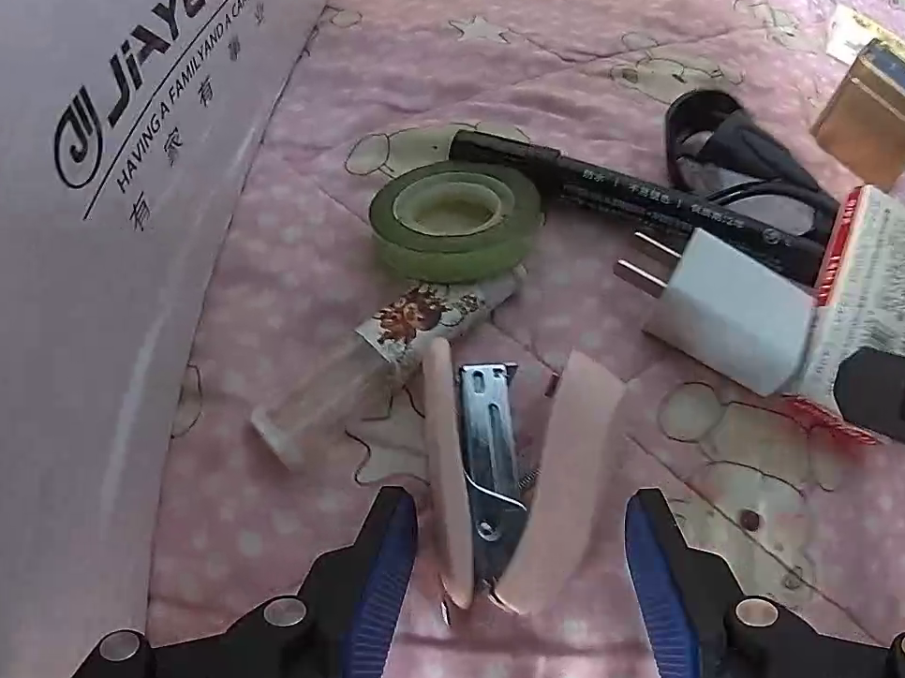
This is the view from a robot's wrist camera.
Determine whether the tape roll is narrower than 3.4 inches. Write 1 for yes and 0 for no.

1

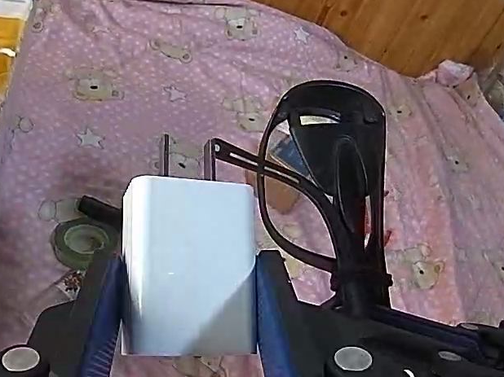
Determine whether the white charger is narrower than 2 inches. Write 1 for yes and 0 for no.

1

